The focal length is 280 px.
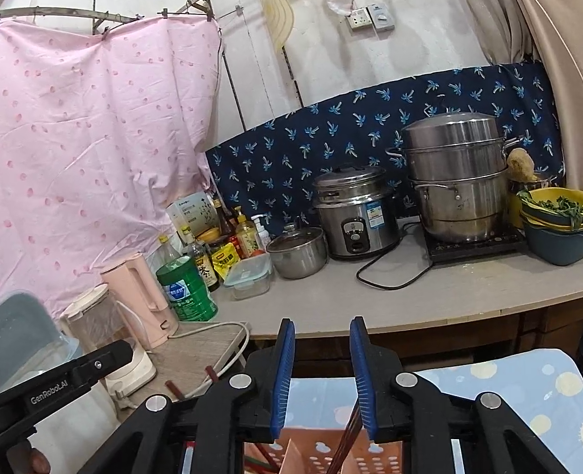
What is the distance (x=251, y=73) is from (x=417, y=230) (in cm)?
96.2

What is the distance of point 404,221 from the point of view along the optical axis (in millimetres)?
1017

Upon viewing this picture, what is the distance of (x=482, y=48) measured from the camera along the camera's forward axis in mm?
730

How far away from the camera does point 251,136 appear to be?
1.093m

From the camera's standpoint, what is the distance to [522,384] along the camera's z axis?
10.80 inches

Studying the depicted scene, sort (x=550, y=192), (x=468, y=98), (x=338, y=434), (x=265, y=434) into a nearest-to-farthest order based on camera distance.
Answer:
(x=265, y=434)
(x=338, y=434)
(x=550, y=192)
(x=468, y=98)

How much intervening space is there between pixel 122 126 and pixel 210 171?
1.571 ft

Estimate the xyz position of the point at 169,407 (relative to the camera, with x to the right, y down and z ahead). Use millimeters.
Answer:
(-36, 47, 64)

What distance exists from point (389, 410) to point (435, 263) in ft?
2.272

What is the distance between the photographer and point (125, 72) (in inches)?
30.99

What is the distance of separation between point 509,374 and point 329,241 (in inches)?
25.30

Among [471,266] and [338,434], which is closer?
[338,434]

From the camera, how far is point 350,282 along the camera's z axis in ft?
2.401

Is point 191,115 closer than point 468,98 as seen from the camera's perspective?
No

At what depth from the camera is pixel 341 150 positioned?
39.04 inches

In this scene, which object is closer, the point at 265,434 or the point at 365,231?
the point at 265,434

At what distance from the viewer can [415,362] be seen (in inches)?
25.23

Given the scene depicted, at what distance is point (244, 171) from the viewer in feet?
3.860

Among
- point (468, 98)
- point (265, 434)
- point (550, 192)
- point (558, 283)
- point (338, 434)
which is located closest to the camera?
point (265, 434)

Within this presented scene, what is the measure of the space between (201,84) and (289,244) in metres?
0.822

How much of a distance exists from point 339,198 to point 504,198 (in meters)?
0.462

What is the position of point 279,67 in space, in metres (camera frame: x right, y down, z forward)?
(-0.070, -0.727, 1.049)

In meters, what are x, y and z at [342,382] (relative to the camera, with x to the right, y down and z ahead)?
(0.087, 0.261, 0.449)
